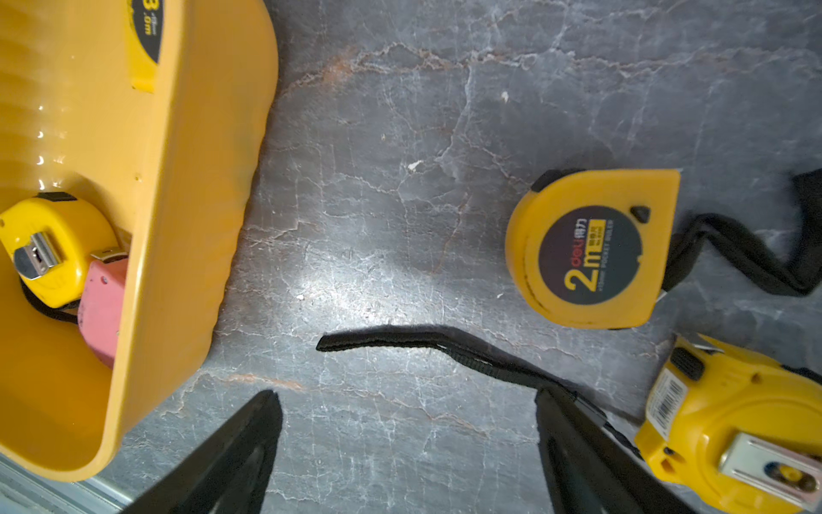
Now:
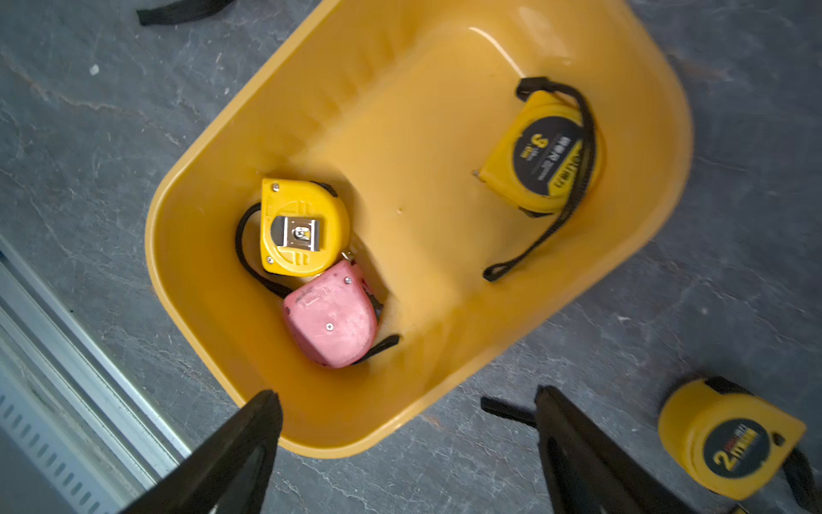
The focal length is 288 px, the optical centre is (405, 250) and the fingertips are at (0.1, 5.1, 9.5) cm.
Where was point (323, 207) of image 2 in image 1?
[45, 218]
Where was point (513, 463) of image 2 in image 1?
[391, 395]
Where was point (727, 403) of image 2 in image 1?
[546, 199]
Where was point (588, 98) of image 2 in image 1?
out of view
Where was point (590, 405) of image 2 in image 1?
[433, 291]
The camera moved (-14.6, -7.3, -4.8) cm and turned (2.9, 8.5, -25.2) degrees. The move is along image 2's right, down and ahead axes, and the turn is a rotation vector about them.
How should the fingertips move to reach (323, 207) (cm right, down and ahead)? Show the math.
Same point in image 1: (45, 218)
Lens distortion: small
With the camera's turn undone = (45, 218) rotated by (-2.9, -8.5, 25.2) degrees = (-19, 36)
Parallax in x = -19 - 323 = -342 px
Pixels from centre = -19 - 405 = -424 px
Depth = (focal length * move right - pixels from centre * move ahead) / parallax = (288 * (-14.6) - (-424) * (-4.8)) / (-342) = (-4204.8 - 2035.2) / (-342) = -6240 / (-342) = 18.2 cm
Right of the camera: about -5.1 cm
Down from the camera: about -2.5 cm
Offset = (right, down, depth) - fingertips = (-5.1, -2.5, 18.2) - (0.1, 5.1, 9.5) = (-5.2, -7.6, 8.7) cm
Is that point where the fingertips would close? no
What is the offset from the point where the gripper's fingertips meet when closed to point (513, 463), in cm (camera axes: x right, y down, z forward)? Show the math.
Same point in image 1: (391, 395)
Lens distortion: small
With the camera's turn undone = (391, 395) rotated by (-2.9, -8.5, 25.2) degrees = (280, 388)
Parallax in x = 280 - 513 = -233 px
Pixels from centre = 280 - 405 = -125 px
Depth = (focal length * move right - pixels from centre * move ahead) / parallax = (288 * (-14.6) - (-125) * (-4.8)) / (-233) = (-4204.8 - 600) / (-233) = -4804.8 / (-233) = 20.6 cm
Right of the camera: about 7.8 cm
Down from the camera: about 14.3 cm
Offset = (right, down, depth) - fingertips = (7.8, 14.3, 20.6) - (0.1, 5.1, 9.5) = (7.7, 9.2, 11.1) cm
Is that point where the fingertips would close? no
